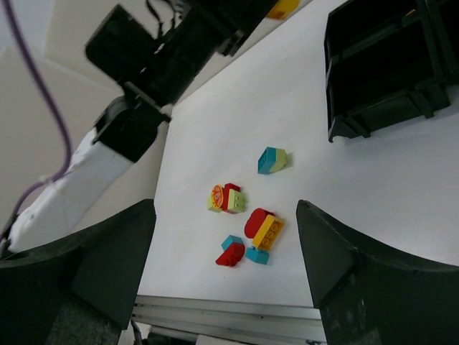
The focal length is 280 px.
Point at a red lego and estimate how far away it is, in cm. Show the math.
Position in the image: (233, 254)
Edges: (222, 265), (243, 244)
Size in pixels = √((243 - 222)² + (265 - 244)²) = 30 px
Physical size ≈ 6.0 cm
Depth = focal length · physical size / size in pixels = 280 · 6.0 / 30 = 56.0 cm
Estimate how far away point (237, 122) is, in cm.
76.0
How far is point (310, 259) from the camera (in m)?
0.12
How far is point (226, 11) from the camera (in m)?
0.32
